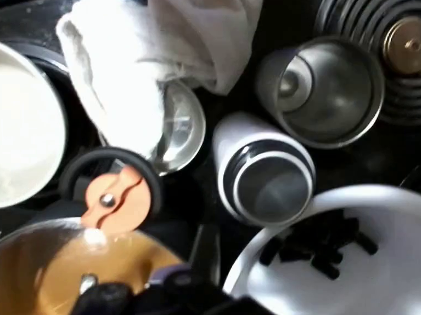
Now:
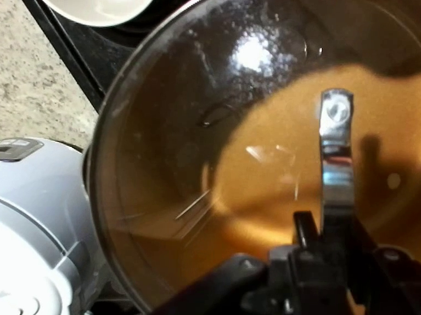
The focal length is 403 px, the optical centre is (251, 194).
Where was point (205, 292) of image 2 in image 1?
on the gripper
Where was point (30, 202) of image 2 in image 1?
out of view
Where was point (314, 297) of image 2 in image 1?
on the gripper
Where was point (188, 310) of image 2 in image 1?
on the gripper
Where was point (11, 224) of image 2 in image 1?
out of view
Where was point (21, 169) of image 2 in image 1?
out of view
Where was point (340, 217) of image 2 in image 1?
moved
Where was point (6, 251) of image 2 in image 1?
out of view
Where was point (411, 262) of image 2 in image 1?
on the gripper
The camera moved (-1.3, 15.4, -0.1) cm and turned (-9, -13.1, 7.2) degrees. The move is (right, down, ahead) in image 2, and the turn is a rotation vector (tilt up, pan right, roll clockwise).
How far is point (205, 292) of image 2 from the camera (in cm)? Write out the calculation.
In image 1: it moves with the camera, so can't triangulate
Depth ~ 10.8 cm
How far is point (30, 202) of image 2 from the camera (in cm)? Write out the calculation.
In image 1: out of view, so can't triangulate
Depth ~ 46.1 cm
